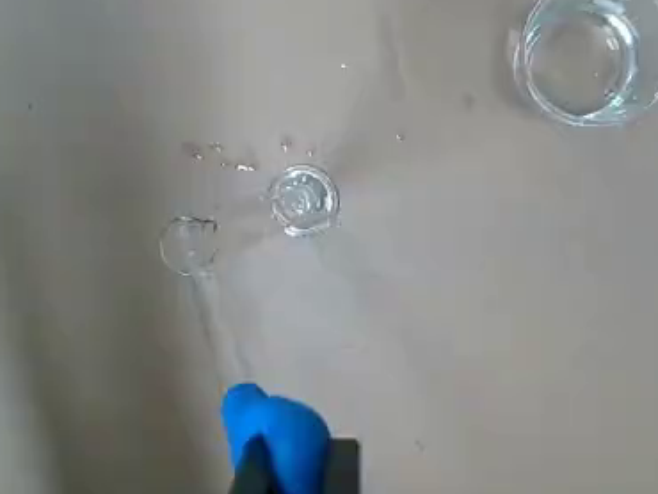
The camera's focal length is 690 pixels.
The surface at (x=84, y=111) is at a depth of 604 mm.
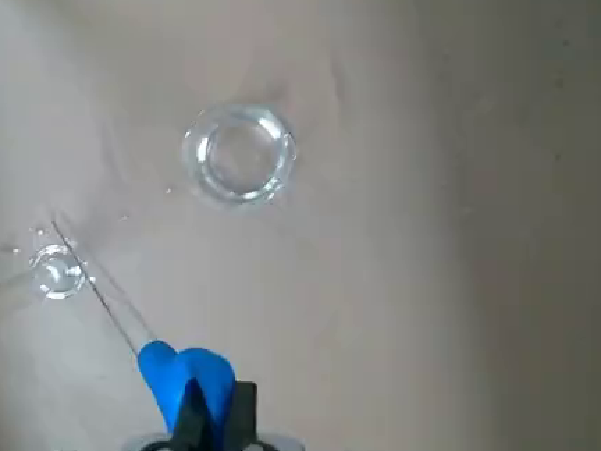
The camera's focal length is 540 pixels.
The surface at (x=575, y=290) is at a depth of 611 mm.
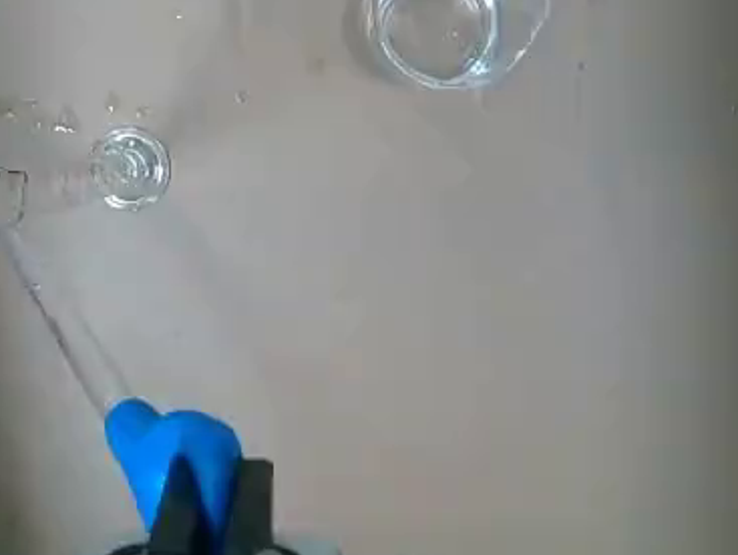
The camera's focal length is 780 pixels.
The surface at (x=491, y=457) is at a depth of 613 mm.
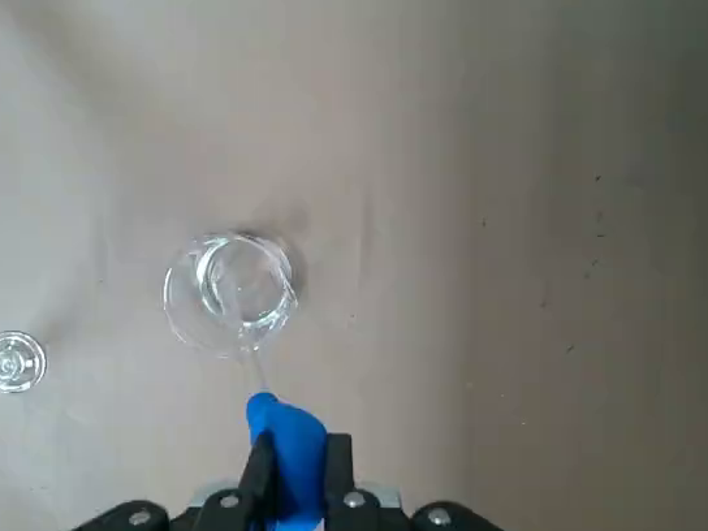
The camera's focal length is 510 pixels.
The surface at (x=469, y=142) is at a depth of 492 mm.
